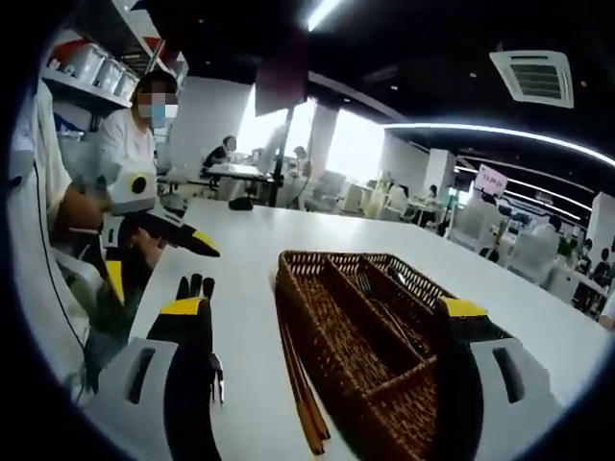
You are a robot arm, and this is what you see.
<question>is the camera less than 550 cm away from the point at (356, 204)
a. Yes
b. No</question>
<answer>a</answer>
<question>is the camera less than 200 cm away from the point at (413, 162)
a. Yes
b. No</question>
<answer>b</answer>
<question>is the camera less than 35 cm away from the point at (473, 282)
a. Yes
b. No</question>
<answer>b</answer>
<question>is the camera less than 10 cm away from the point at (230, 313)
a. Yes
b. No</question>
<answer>b</answer>
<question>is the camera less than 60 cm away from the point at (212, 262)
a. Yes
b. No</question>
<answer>a</answer>
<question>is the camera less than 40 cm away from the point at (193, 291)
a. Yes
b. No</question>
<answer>a</answer>
